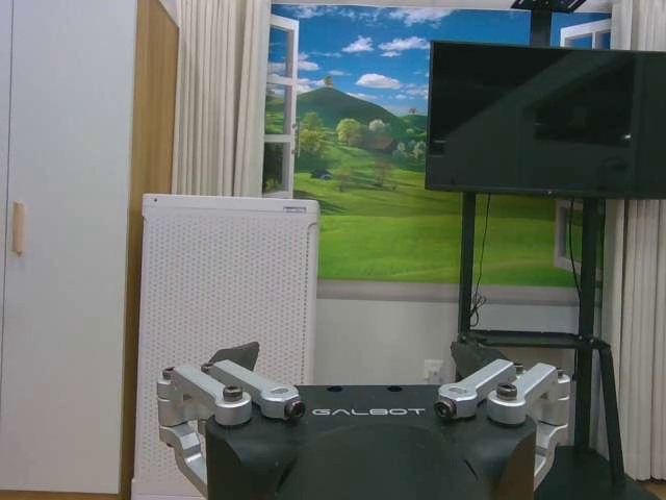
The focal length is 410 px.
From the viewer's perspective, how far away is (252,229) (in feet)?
4.205

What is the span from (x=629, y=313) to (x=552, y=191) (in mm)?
610

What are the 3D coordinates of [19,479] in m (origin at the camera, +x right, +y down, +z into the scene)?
(-1.024, 0.732, 1.326)

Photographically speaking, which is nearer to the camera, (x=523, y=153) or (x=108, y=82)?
(x=108, y=82)

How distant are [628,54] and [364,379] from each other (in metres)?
1.663

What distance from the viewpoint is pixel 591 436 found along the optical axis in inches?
66.52

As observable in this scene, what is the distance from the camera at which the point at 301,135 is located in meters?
1.780

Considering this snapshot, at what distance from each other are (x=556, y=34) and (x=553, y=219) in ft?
2.643

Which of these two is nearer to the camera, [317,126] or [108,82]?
[108,82]

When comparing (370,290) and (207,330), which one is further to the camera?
(370,290)

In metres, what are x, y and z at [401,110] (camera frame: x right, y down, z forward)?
(0.297, -0.631, 1.773)

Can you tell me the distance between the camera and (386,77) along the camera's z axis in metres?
1.771

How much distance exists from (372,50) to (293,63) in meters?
0.345

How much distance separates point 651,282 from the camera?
1627mm

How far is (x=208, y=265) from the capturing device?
128.0 cm

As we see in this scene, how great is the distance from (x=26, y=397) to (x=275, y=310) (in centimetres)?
86.7

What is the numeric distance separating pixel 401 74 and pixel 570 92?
67.3 centimetres

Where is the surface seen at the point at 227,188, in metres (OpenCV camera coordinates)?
(-0.424, -0.271, 1.635)

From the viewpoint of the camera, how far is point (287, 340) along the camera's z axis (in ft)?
4.206

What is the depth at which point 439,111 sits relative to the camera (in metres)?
1.508

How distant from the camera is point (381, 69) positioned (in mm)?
1771
